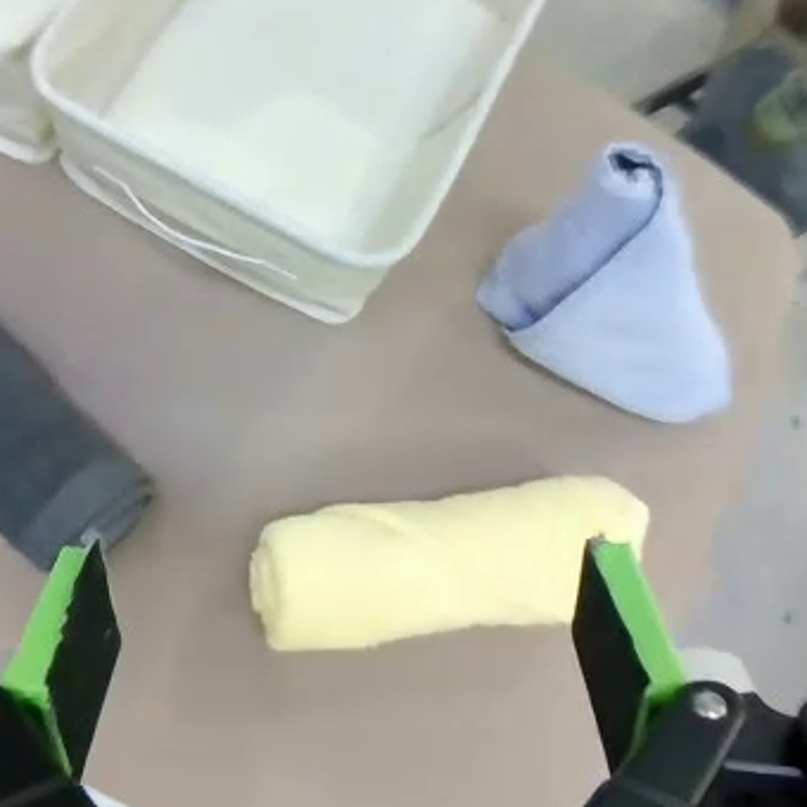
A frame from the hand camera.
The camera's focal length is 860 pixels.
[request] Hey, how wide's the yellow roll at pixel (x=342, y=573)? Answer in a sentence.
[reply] I'd estimate 77 mm.
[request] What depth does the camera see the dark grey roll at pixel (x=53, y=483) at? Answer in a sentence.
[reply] The depth is 431 mm.
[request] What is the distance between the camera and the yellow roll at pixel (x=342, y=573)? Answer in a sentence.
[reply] It's about 450 mm away.
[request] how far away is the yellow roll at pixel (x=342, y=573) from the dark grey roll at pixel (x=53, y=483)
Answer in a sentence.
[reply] The distance is about 161 mm.
